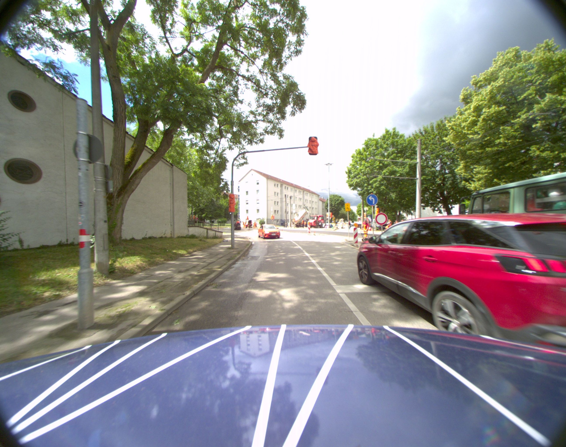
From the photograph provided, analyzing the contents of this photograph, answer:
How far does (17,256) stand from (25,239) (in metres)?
0.68

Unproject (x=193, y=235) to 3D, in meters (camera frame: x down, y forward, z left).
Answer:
(0.72, 14.24, 6.53)

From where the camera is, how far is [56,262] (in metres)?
5.68

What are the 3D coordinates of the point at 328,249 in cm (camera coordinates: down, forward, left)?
(152, 1253, -280)

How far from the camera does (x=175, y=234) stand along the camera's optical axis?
1329 cm

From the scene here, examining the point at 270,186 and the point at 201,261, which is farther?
the point at 270,186

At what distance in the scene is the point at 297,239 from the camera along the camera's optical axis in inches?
779

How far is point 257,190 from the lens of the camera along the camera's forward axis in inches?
2286

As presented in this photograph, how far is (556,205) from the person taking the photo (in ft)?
12.3

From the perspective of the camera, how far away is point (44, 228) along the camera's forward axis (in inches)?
294

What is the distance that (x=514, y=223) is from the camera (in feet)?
14.1

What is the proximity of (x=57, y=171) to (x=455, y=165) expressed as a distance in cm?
3988

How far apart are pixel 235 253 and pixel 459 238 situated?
9.67 metres

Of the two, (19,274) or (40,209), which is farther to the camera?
(40,209)

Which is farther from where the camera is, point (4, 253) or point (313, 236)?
point (313, 236)

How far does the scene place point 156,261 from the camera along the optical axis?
24.2 feet

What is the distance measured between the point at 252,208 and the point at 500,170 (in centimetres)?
5068

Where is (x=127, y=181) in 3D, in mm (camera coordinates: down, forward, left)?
(-1707, 7598, 5985)

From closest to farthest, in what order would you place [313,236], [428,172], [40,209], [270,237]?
[40,209], [270,237], [313,236], [428,172]

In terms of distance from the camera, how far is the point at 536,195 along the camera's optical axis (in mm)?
3943

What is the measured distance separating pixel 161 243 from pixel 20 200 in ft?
15.7

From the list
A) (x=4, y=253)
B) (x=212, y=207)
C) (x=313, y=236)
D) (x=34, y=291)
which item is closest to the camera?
(x=34, y=291)

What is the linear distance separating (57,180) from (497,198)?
562 inches
